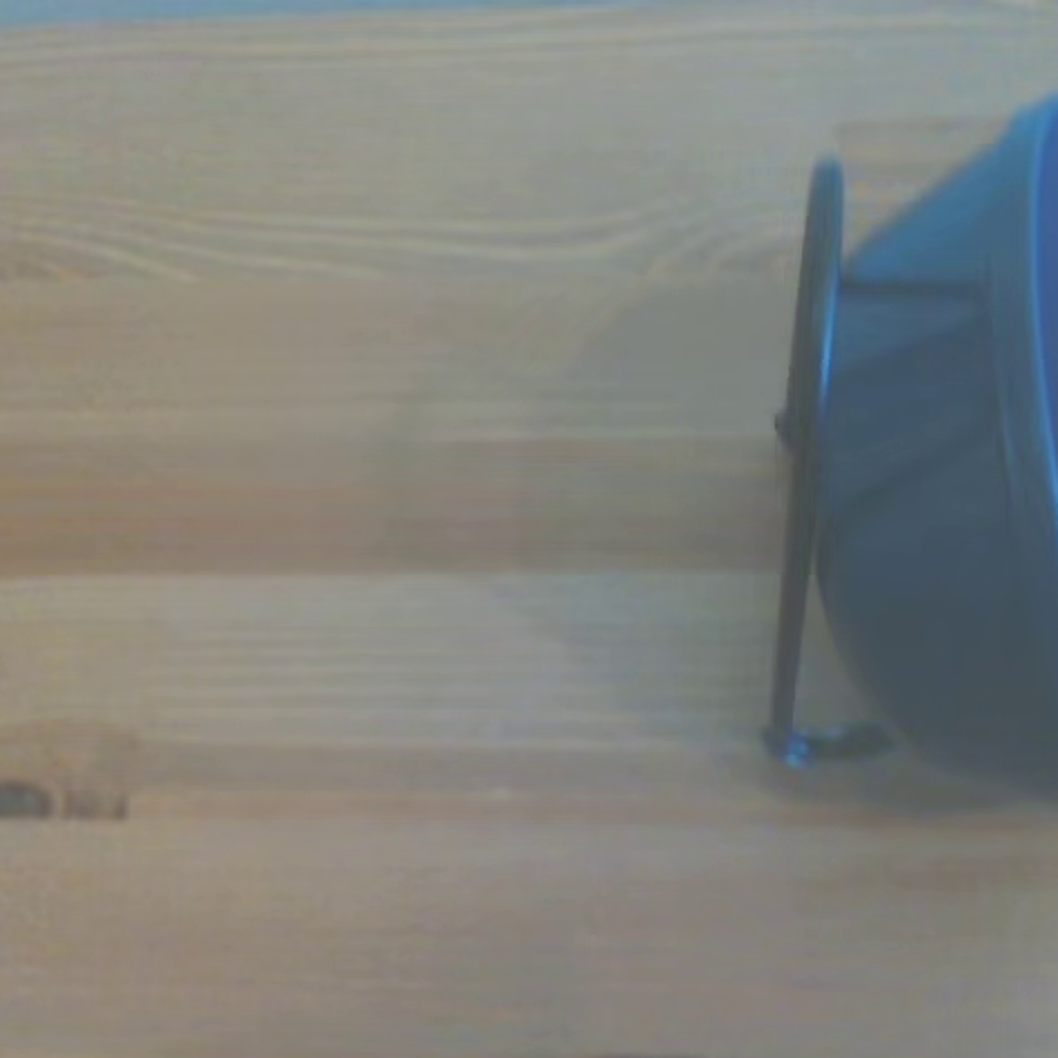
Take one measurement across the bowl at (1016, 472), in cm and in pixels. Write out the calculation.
Actual span ≈ 10.5 cm
Edge pixels: (915, 200), (1045, 801)
Span in the image = sqrt((1045 - 915)^2 + (801 - 200)^2) = 615 px
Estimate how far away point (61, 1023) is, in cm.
29.2
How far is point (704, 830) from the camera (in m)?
0.298
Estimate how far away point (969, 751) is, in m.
0.231
